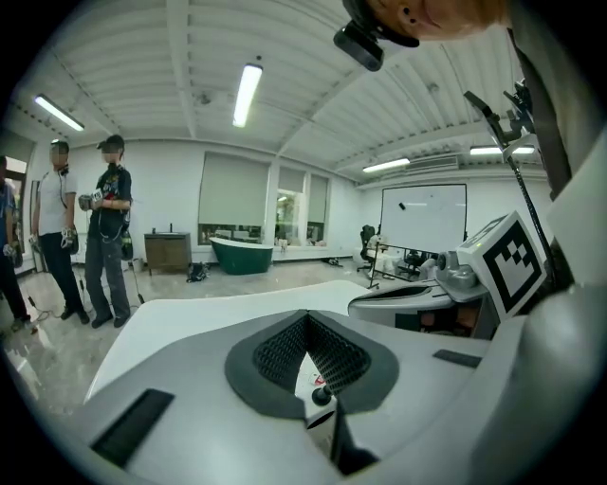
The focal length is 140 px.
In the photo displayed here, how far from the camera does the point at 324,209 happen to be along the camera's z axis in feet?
14.001

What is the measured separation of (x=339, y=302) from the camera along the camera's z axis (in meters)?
0.921

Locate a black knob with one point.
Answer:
(322, 395)

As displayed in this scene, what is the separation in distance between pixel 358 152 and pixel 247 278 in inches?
144.05

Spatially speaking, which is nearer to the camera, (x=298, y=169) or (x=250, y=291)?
(x=250, y=291)

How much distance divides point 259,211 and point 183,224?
1710 millimetres

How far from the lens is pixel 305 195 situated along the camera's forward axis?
3.803 meters

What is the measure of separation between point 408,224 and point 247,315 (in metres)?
2.115

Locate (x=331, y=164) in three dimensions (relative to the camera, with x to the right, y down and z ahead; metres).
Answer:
(0.726, -2.176, 3.768)

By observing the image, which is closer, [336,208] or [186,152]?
[186,152]

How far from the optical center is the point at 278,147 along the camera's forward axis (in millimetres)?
2958

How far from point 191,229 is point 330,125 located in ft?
11.170

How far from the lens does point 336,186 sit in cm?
421.5

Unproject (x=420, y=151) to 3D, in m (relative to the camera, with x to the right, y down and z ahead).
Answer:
(2.459, -1.927, 2.288)

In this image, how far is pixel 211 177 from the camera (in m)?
2.626

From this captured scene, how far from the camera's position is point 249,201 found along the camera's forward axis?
3.178 meters

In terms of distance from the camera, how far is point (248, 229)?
3297 millimetres

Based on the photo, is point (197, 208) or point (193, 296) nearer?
point (193, 296)
